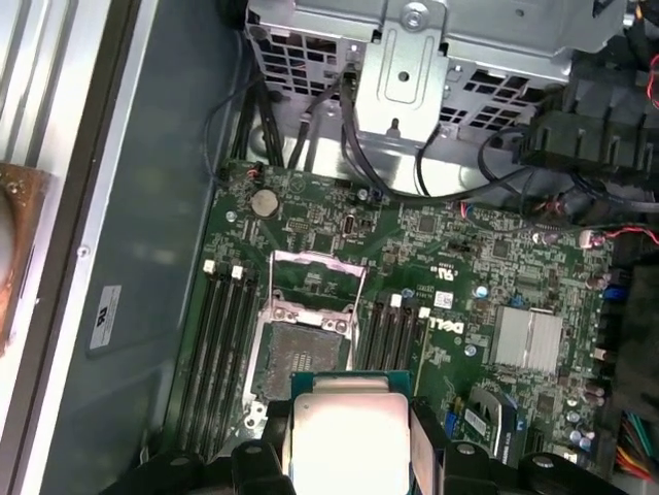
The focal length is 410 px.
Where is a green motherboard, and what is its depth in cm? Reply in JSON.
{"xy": [488, 314], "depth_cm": 30.3}
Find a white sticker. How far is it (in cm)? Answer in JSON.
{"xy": [106, 314], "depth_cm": 19.6}
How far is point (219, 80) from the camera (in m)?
0.282
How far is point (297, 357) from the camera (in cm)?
29.9
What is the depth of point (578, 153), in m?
0.235
